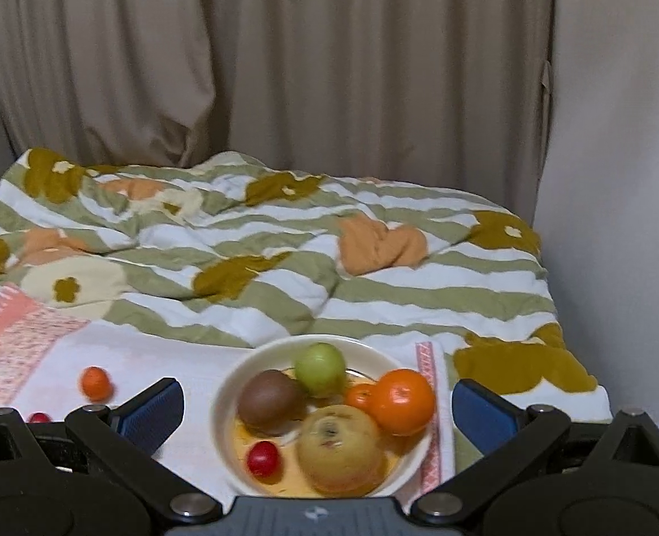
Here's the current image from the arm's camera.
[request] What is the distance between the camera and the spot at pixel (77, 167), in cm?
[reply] Approx. 111.8 cm.
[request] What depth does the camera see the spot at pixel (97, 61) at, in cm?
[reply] Approx. 122.0 cm.
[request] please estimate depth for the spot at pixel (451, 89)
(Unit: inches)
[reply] Approx. 50.5 in.
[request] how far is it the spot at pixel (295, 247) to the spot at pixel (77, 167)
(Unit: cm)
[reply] Approx. 76.0 cm.
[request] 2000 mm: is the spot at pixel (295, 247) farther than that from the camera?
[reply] No.
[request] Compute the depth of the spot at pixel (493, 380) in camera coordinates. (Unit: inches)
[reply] Approx. 21.9 in.
